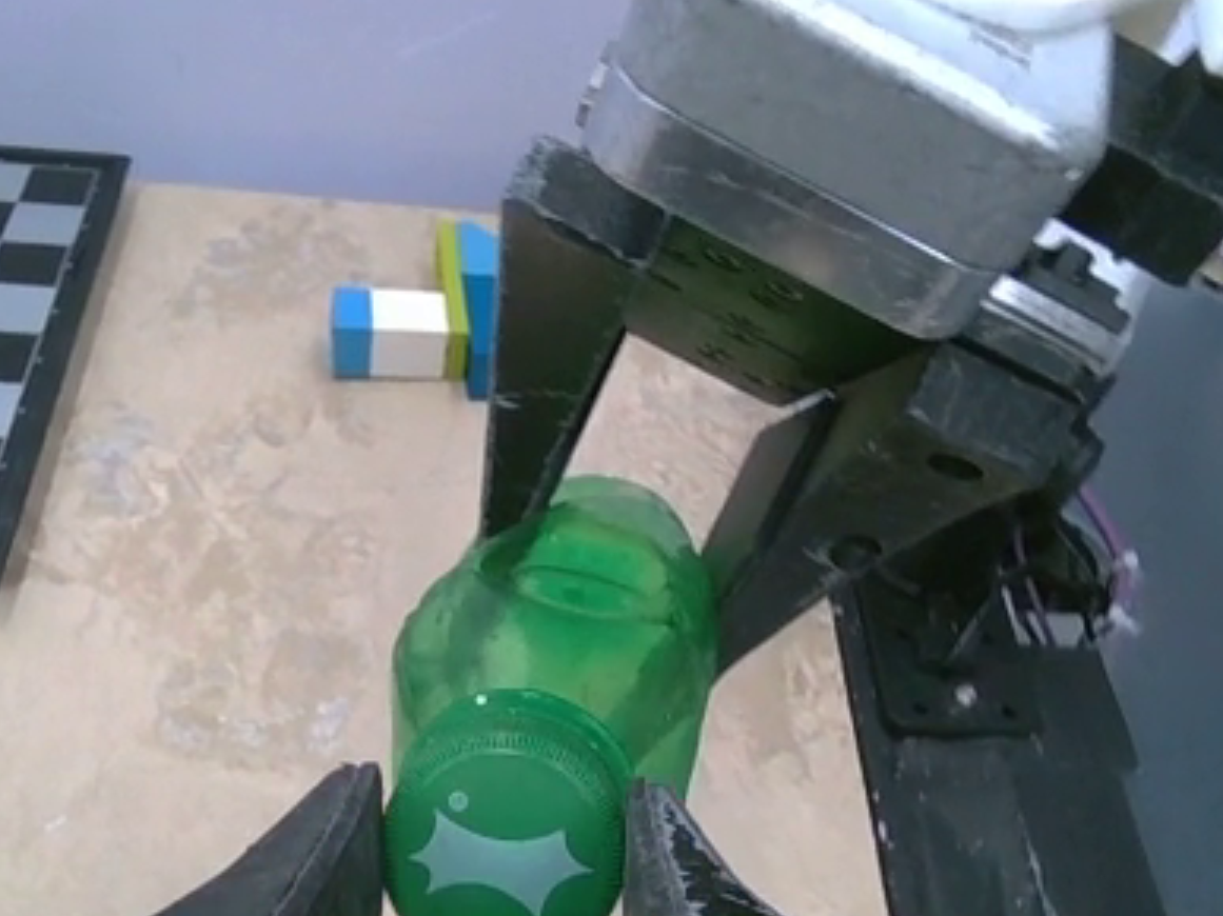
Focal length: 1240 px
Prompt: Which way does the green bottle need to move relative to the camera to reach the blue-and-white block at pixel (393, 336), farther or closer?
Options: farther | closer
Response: farther

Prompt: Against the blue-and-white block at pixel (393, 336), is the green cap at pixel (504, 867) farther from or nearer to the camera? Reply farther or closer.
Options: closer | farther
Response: closer

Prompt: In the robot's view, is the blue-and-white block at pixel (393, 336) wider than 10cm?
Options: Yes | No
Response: No

